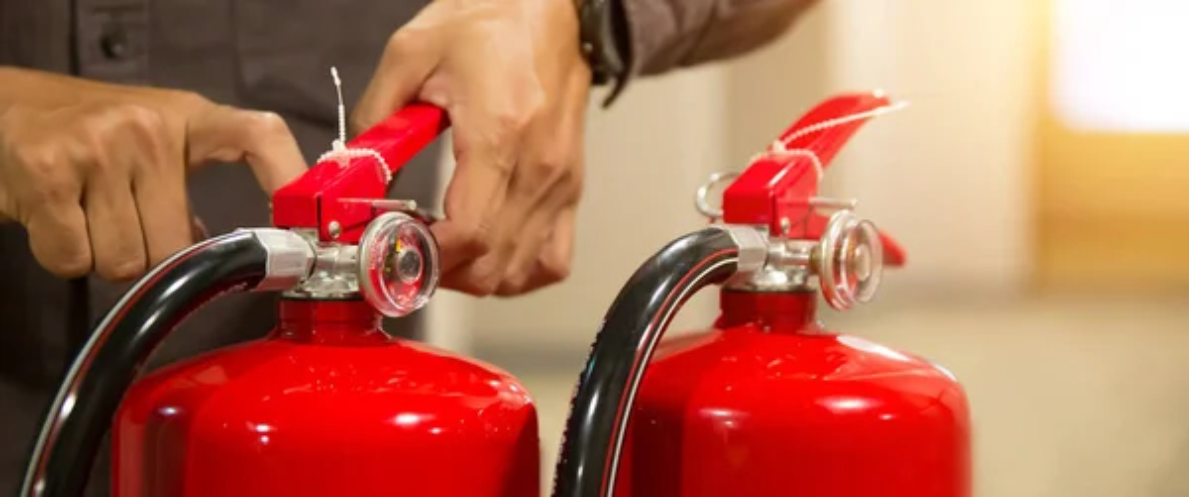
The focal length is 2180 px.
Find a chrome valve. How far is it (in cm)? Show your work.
Position in the image: (377, 266)
Edges: (286, 292), (438, 258)
Apparent size = sqrt((438 - 286)^2 + (292 - 258)^2) = 156 px
Real size ≈ 6.0 cm
Depth = focal length * real size / apparent size = 2180 * 6.0 / 156 = 83.8 cm
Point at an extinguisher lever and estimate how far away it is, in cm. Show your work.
Position in the image: (803, 173)
Edges: (748, 224), (882, 94)
Apparent size = sqrt((882 - 748)^2 + (224 - 94)^2) = 187 px
Real size ≈ 8.1 cm
Depth = focal length * real size / apparent size = 2180 * 8.1 / 187 = 94.4 cm
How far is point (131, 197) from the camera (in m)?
0.91
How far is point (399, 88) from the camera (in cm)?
93.5
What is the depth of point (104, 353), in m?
0.77
